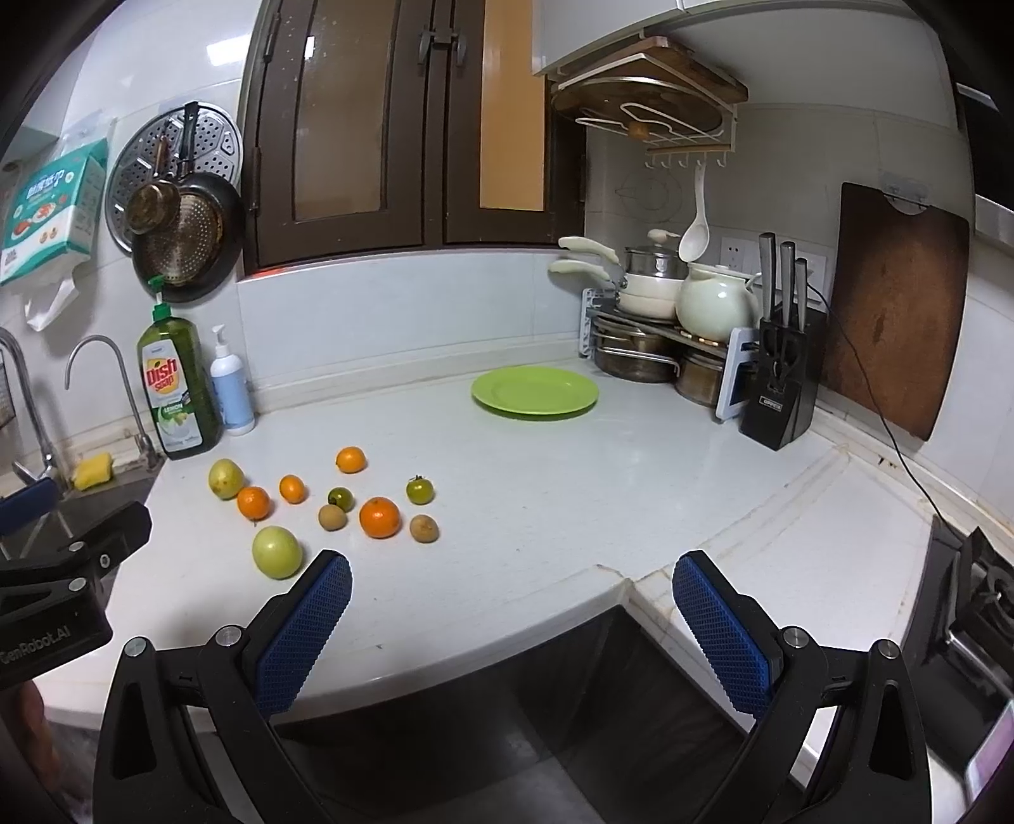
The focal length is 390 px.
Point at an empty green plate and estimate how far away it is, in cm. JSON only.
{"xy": [533, 393], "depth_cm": 69.8}
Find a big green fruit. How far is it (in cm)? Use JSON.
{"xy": [275, 552], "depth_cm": 29.4}
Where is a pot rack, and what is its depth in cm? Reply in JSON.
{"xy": [660, 328], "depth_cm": 67.8}
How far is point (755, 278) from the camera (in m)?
0.518
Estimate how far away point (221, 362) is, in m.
0.492
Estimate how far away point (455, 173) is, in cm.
66.9
